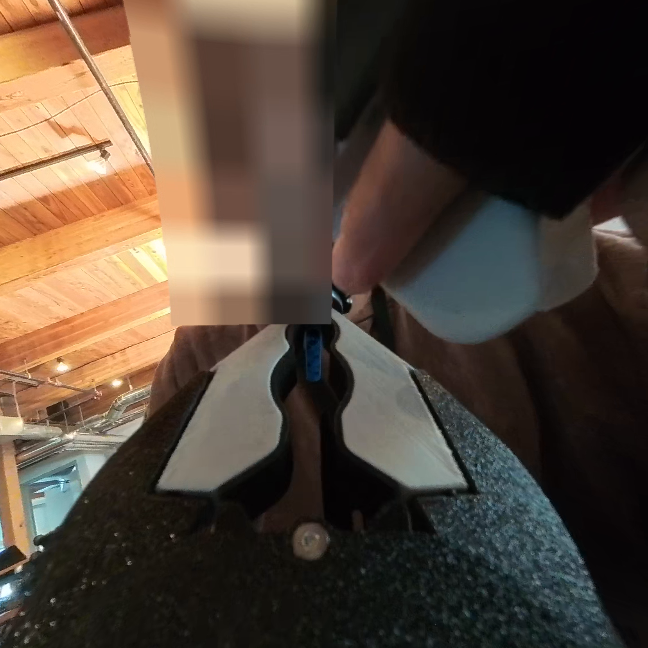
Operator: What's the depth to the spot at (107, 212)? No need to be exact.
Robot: 113 in
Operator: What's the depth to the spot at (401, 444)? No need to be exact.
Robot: 3 in
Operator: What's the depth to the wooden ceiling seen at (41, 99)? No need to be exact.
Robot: 69 in
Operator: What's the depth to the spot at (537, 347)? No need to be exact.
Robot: 11 in
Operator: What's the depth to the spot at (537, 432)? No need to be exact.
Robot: 11 in
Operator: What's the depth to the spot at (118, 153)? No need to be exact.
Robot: 98 in
